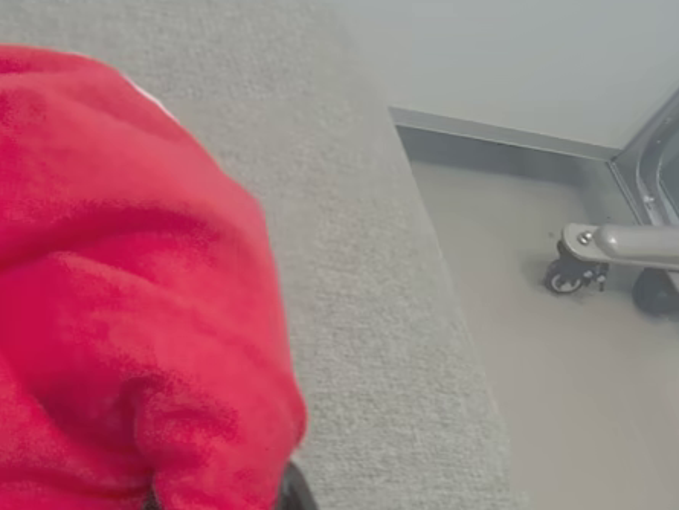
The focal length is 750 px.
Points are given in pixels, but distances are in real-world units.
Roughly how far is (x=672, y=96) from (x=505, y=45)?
231 millimetres

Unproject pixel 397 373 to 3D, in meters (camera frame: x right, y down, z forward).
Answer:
(0.016, 0.033, 0.216)

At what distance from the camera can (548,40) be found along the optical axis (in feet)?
2.678

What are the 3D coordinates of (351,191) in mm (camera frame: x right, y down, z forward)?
(3, -21, 270)

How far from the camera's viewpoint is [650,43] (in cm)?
85.5

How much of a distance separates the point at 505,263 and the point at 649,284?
16.9 centimetres

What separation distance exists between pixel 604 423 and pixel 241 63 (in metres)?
0.625

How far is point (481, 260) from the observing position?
2.836 ft

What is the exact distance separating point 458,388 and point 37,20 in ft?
0.586

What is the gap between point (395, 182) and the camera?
292 mm

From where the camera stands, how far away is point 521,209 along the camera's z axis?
94.7 centimetres

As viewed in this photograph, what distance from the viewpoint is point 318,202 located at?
0.256m

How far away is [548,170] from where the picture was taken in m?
0.995

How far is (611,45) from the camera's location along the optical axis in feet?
2.757

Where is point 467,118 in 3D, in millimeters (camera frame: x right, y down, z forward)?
(129, -138, 870)

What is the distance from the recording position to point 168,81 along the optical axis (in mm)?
262
